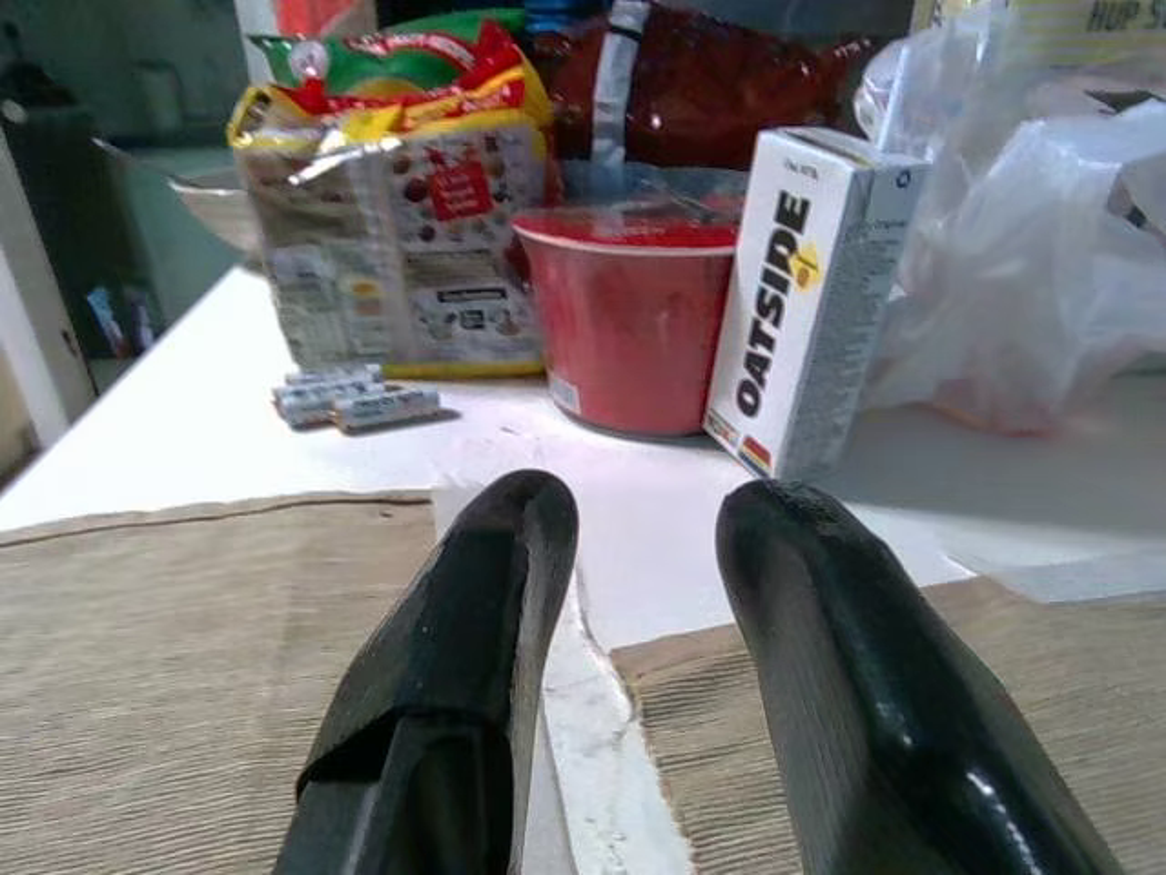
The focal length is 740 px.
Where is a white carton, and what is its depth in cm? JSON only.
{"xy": [828, 201], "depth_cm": 21.9}
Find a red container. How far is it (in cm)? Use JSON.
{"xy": [629, 277], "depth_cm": 27.3}
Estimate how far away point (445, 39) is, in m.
0.396
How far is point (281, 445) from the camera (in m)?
0.305
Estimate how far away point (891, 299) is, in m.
0.261
